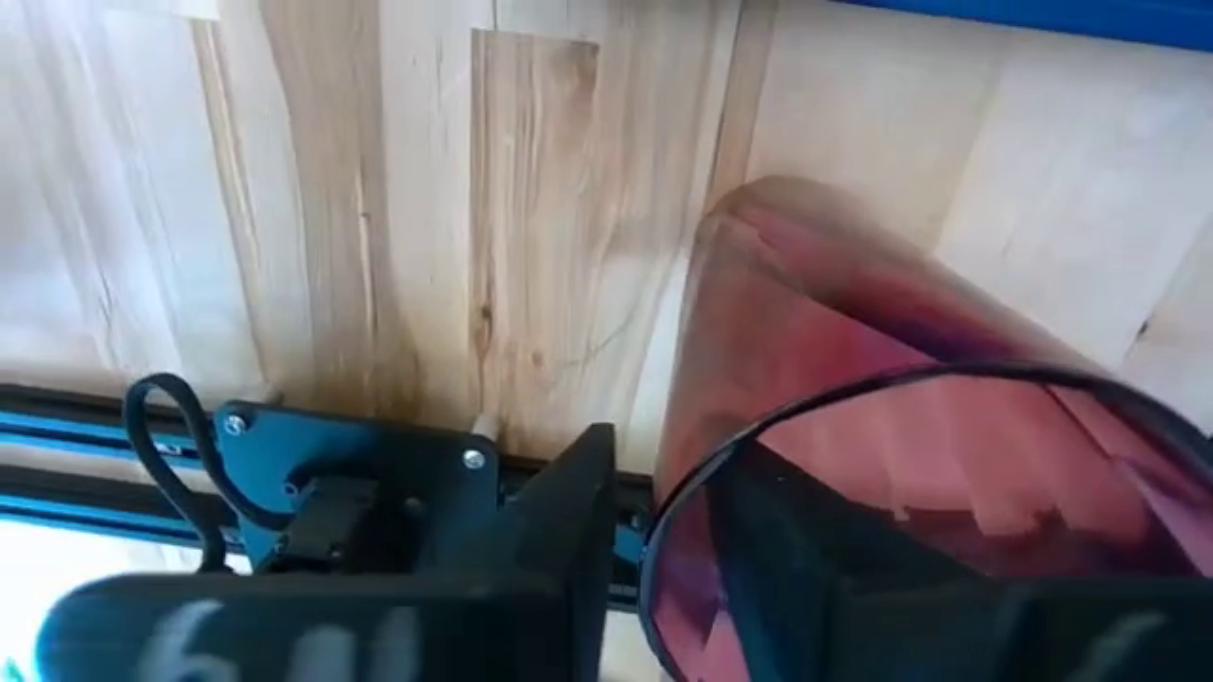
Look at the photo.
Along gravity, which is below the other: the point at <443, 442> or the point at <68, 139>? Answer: The point at <68, 139>.
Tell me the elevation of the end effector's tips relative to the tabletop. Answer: 14.3 centimetres.
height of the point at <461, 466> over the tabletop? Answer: 2.6 centimetres.
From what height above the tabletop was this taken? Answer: 23.0 centimetres.
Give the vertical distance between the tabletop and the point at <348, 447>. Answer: 2.5 centimetres.
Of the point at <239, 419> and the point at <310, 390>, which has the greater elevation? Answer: The point at <239, 419>.
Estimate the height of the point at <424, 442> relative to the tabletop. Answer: 2.4 centimetres.
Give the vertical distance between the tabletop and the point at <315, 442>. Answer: 2.5 centimetres.
